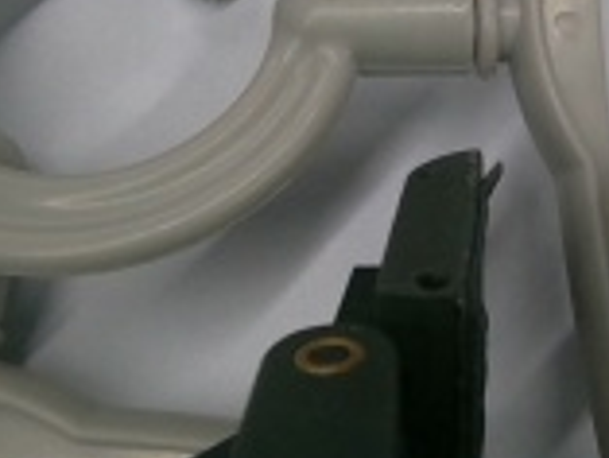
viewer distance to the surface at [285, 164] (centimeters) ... 10
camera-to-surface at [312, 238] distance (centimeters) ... 12
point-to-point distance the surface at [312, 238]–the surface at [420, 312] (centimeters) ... 5
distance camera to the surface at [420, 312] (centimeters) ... 7
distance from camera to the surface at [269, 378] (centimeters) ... 7
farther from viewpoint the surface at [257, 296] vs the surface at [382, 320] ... surface at [257, 296]
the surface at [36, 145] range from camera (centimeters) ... 13
